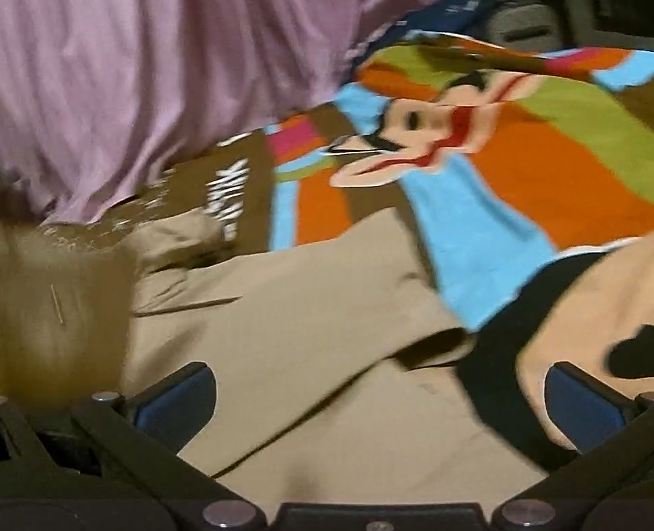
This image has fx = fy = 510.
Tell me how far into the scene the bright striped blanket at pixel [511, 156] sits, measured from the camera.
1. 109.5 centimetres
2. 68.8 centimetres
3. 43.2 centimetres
3
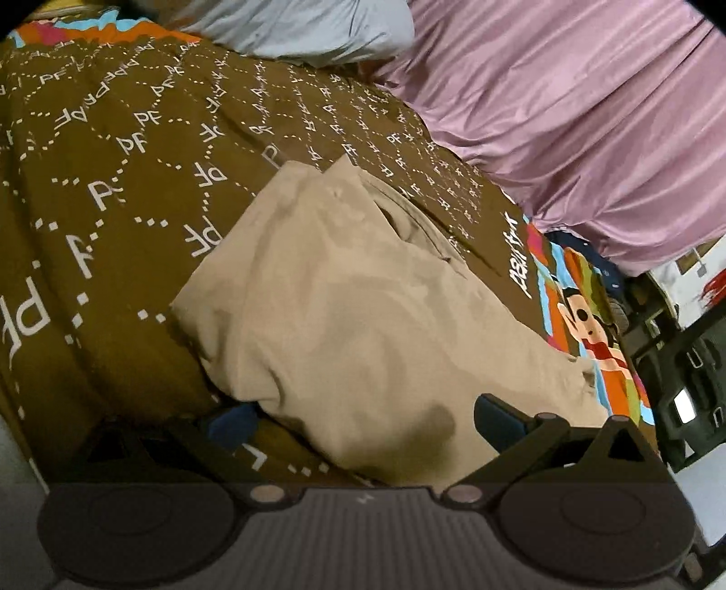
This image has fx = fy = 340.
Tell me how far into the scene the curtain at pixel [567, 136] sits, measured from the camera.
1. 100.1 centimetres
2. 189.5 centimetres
1
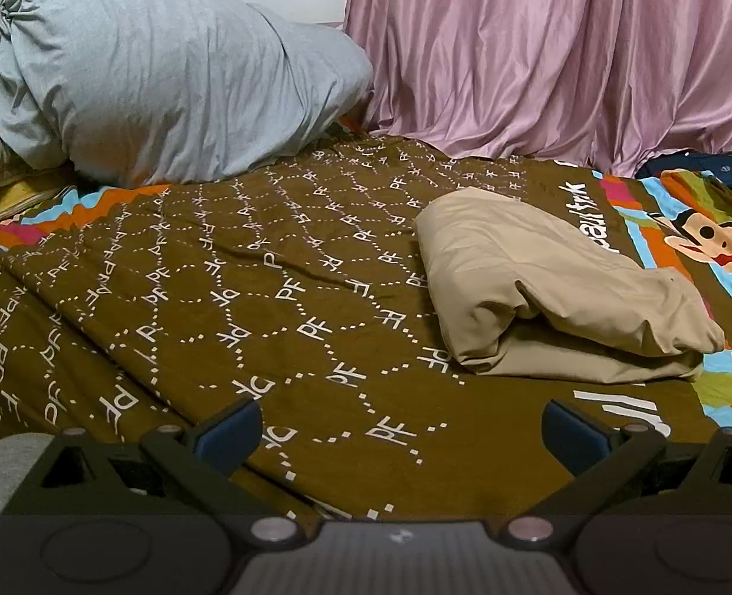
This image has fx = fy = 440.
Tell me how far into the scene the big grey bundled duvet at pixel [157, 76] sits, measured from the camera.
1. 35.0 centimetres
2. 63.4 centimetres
2
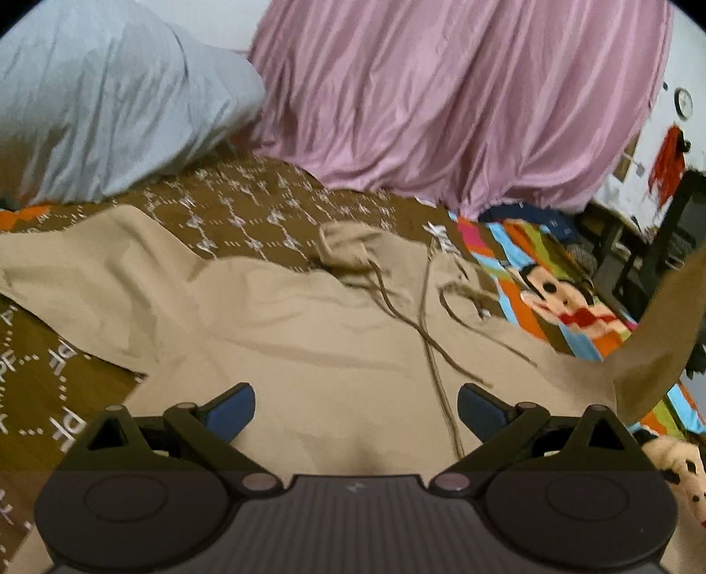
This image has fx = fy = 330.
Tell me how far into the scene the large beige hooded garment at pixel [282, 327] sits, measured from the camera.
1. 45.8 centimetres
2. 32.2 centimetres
2
